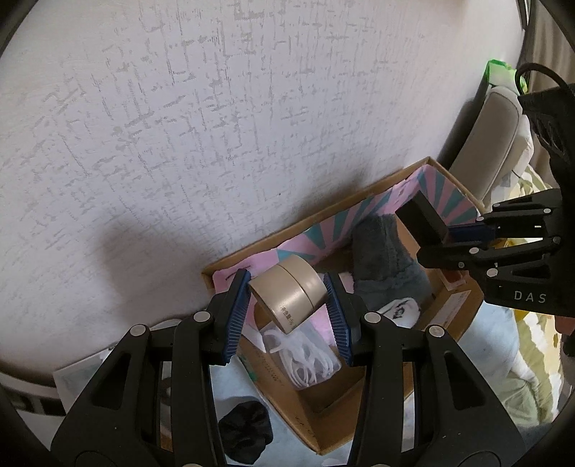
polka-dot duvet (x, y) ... Not in view
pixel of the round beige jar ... <291, 289>
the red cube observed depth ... Can't see any red cube
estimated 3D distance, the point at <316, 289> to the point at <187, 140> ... 10 centimeters
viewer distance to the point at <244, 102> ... 10 centimeters
